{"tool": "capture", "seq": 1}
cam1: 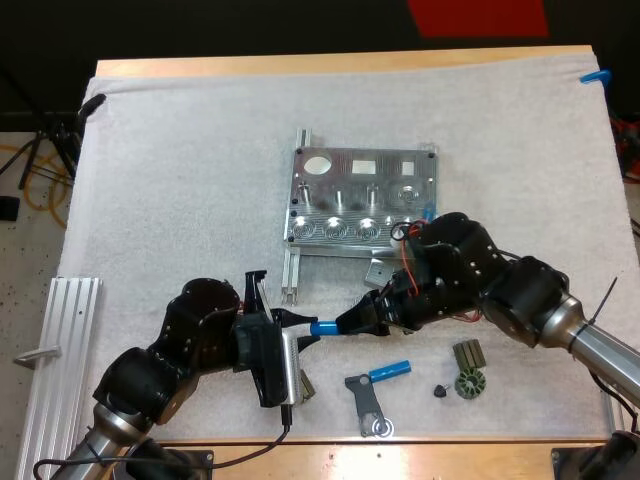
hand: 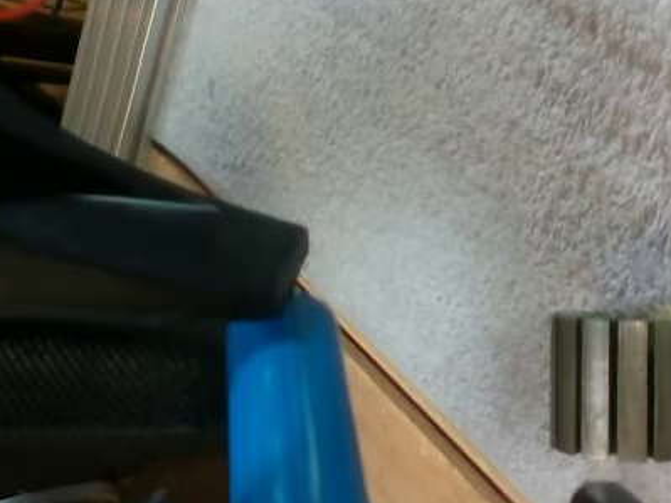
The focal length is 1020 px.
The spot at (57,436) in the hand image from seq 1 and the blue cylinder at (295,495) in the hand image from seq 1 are 2.0 inches apart.
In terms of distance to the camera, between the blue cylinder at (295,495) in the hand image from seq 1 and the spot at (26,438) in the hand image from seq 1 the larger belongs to the spot at (26,438) in the hand image from seq 1.
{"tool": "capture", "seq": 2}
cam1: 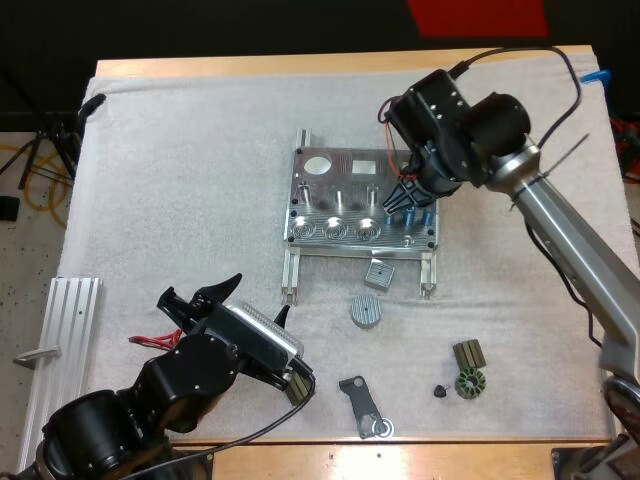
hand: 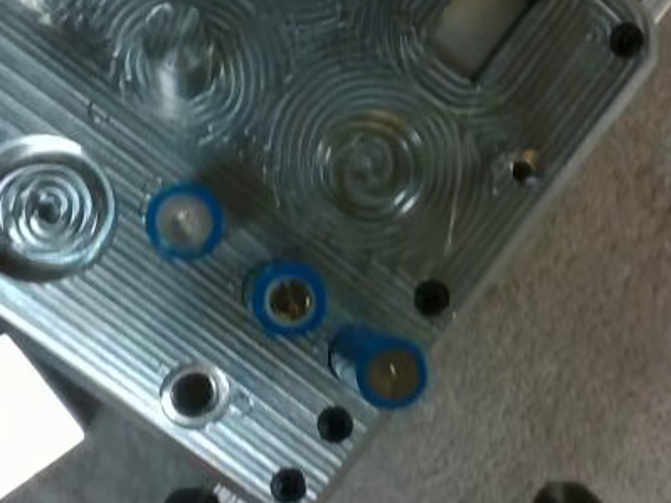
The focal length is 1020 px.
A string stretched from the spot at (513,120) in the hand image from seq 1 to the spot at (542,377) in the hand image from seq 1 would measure 3.6 inches.
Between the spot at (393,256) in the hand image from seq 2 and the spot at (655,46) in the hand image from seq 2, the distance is 4.0 inches.
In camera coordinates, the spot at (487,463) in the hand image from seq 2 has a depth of 14.1 inches.
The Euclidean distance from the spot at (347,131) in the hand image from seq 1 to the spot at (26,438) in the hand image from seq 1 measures 11.6 inches.
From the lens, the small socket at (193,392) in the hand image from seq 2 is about 11.3 inches away.
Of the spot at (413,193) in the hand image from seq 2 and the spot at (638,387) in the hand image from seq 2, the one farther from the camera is the spot at (638,387) in the hand image from seq 2.
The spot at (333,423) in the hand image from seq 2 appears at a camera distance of 11.5 inches.
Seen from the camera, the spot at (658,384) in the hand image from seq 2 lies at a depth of 14.5 inches.
